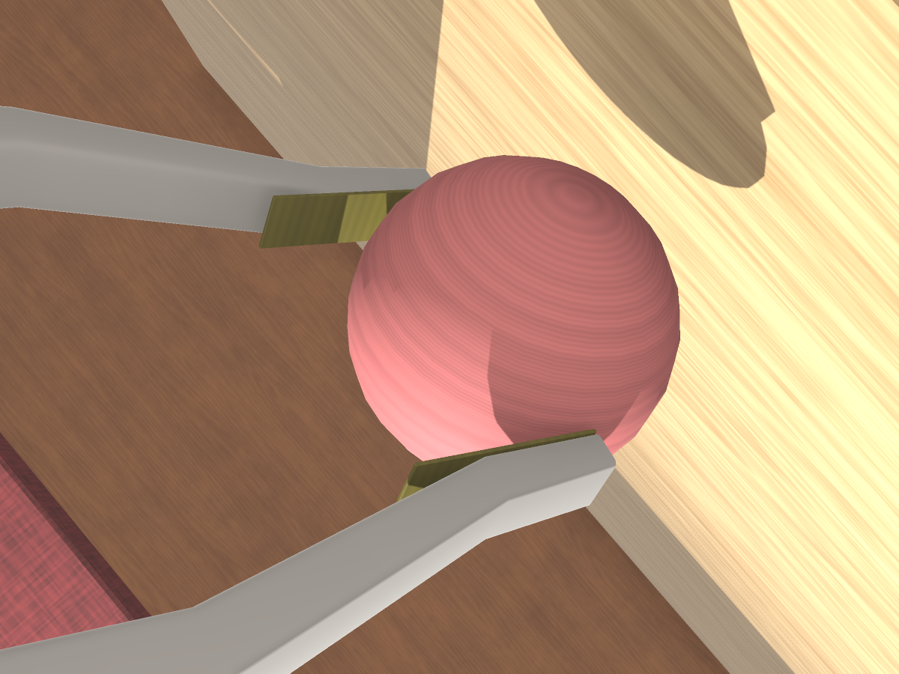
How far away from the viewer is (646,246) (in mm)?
216

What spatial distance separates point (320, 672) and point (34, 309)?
0.559m

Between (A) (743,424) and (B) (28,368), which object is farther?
(B) (28,368)

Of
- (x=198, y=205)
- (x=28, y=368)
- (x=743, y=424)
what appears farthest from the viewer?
(x=28, y=368)

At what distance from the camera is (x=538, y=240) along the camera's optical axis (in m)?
0.204

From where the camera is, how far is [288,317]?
1.414m

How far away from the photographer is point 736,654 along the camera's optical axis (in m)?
1.107

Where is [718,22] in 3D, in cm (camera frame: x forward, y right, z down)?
(19.8, 4.6, -5.4)

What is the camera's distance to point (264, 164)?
233 mm

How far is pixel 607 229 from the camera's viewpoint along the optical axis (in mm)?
210

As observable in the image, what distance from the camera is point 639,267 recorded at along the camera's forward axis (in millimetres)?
211

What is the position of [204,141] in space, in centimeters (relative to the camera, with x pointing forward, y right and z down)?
(143.6, -30.4, -24.3)

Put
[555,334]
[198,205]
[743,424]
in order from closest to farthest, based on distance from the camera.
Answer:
[555,334] → [198,205] → [743,424]

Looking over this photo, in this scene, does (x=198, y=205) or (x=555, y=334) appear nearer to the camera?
(x=555, y=334)

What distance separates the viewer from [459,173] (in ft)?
0.722

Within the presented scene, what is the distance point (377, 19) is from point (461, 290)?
0.797ft

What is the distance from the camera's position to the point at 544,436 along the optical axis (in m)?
0.209

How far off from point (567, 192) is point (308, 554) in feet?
0.274

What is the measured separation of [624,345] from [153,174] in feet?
0.313

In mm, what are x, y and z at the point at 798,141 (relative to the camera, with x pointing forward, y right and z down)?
(205, 62, -35)

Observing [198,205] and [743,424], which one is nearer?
[198,205]

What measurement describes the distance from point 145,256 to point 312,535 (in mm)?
398
